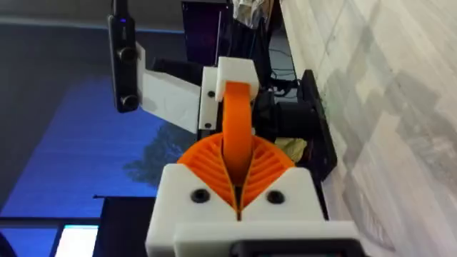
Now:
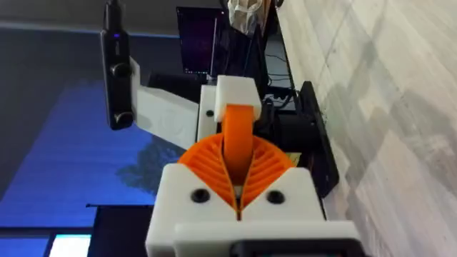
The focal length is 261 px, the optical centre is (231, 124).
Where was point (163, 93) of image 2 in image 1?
[167, 77]
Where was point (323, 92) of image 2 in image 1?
[322, 79]
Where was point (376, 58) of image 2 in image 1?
[372, 42]
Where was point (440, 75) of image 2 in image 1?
[429, 54]
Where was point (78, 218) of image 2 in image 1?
[86, 209]
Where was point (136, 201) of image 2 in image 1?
[143, 193]
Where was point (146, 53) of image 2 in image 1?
[151, 48]
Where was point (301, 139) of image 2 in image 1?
[301, 125]
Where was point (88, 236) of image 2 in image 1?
[96, 227]
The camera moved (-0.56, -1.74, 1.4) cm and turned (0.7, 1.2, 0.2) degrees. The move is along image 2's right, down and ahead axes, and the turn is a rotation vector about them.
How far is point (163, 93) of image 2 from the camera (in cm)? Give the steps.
In image 1: (167, 77)
Lens distortion: small
Without the rotation = (167, 77) rotated by (-0.7, -1.2, -0.2) degrees = (161, 80)
Parallax in y = 80 - 93 = -13 px
Pixels from centre = 80 - 124 = -44 px
Depth = (focal length * move down - pixels from centre * move ahead) / parallax = (261 * (-1.74) - (-44) * 1.4) / (-13) = (-454.14 - (-61.6)) / (-13) = -392.54 / (-13) = 30.2 cm
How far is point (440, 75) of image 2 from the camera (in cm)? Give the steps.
In image 1: (429, 54)
Lens distortion: small
Without the rotation = (429, 54) rotated by (-0.7, -1.2, -0.2) degrees = (420, 58)
Parallax in x = 420 - 440 = -20 px
Pixels from centre = 420 - 231 = 189 px
Depth = (focal length * move right - pixels from centre * move ahead) / parallax = (261 * (-0.56) - 189 * 1.4) / (-20) = (-146.16 - 264.6) / (-20) = -410.76 / (-20) = 20.5 cm
